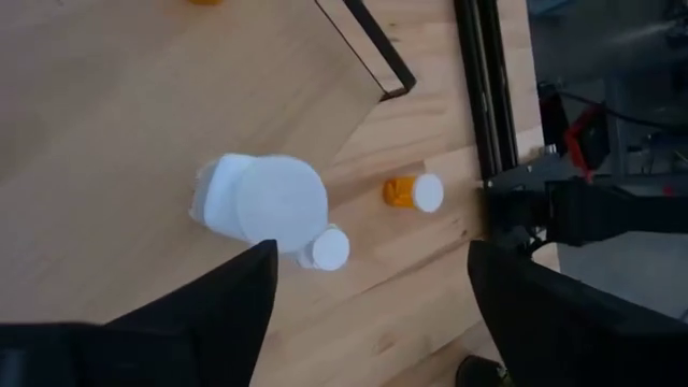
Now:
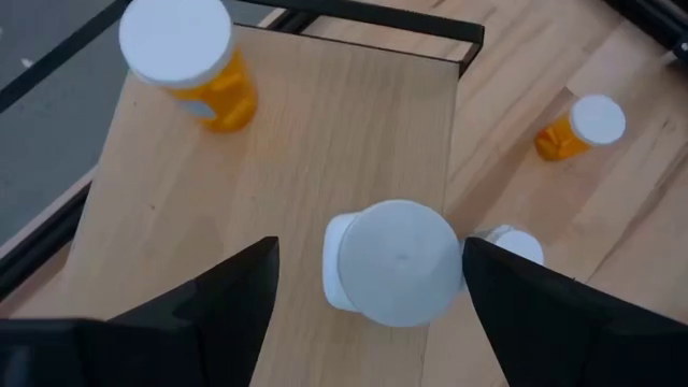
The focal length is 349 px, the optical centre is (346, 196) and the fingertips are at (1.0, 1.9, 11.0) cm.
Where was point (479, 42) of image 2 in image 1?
[407, 89]
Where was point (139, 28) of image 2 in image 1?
out of view
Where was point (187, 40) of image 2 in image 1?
out of view
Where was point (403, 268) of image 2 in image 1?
[282, 209]
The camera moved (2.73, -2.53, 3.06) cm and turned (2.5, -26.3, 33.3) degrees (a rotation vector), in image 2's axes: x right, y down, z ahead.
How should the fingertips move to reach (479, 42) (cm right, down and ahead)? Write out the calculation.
Same point in image 1: (407, 89)
Lens distortion: small, but there's too little parallax to triangulate reliably
Depth ~ 17.9 cm
Right of the camera = (x - centre x) * depth / focal length = (479 - 346) * 17.9 / 349 = 6.8 cm
Down from the camera = (y - centre y) * depth / focal length = (42 - 196) * 17.9 / 349 = -7.9 cm
Offset = (right, down, depth) - fingertips = (6.8, -7.9, 17.9) - (1.0, 1.9, 11.0) = (5.8, -9.8, 6.9) cm
Is that point where the fingertips would close? no
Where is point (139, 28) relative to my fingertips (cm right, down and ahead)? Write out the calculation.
Same point in image 1: out of view, so can't triangulate
Depth ~ 13.7 cm
Right of the camera = (x - centre x) * depth / focal length = (139 - 346) * 13.7 / 349 = -8.1 cm
Down from the camera = (y - centre y) * depth / focal length = (28 - 196) * 13.7 / 349 = -6.6 cm
Offset = (right, down, depth) - fingertips = (-8.1, -6.6, 13.7) - (1.0, 1.9, 11.0) = (-9.1, -8.5, 2.7) cm
Is that point where the fingertips would close? no
